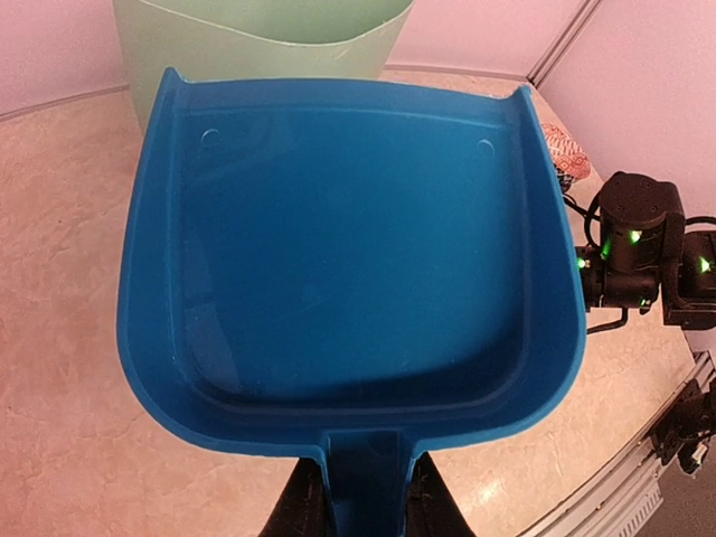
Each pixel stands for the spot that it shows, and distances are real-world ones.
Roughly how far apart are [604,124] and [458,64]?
0.351 m

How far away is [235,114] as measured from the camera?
112 millimetres

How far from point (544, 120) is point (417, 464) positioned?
81.9 cm

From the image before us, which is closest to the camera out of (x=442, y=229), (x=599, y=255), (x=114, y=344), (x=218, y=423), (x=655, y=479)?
(x=218, y=423)

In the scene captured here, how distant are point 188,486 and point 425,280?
1.025ft

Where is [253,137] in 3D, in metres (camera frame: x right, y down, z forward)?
(-0.032, -0.039, 0.111)

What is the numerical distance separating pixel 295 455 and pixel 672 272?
1.101ft

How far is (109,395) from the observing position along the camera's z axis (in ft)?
0.997

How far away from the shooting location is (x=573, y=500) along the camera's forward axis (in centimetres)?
37.4

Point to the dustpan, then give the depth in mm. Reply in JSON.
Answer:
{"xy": [346, 245], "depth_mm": 108}

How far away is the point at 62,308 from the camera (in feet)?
1.057

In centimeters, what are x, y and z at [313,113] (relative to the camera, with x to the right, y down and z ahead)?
(-1.4, -4.8, 11.4)

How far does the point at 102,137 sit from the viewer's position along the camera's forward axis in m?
0.422

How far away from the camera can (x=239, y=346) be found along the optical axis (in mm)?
99

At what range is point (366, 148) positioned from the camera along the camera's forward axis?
0.373 ft

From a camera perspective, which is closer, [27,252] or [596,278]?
[596,278]

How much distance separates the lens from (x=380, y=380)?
0.101m

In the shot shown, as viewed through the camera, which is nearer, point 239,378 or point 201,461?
point 239,378
